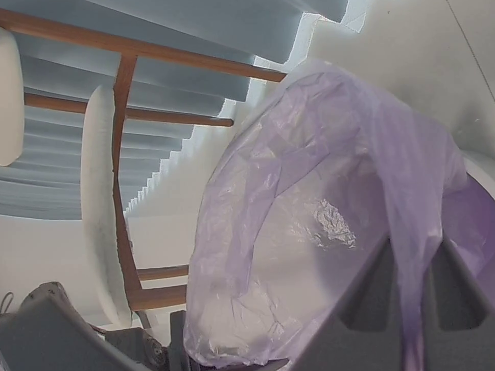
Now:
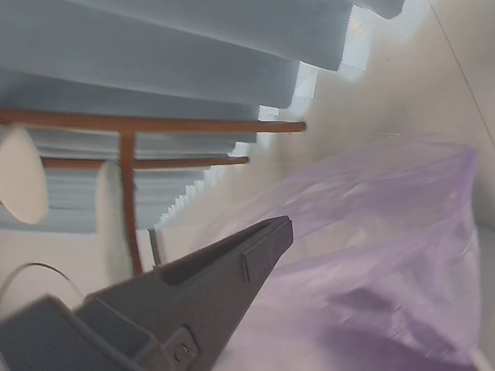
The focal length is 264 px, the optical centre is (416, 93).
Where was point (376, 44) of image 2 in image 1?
[377, 1]
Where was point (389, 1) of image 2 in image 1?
out of view
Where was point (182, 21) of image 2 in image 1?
out of view
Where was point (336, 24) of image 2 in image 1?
out of view
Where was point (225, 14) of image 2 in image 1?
out of view
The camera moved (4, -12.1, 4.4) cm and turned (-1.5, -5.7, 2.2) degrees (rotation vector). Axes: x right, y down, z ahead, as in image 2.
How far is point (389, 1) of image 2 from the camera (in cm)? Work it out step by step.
Match in image 1: out of view, so can't triangulate
Depth by eye ≈ 42.2 cm
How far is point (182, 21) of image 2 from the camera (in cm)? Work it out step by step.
Match in image 1: out of view, so can't triangulate
Depth by eye ≈ 27.4 cm
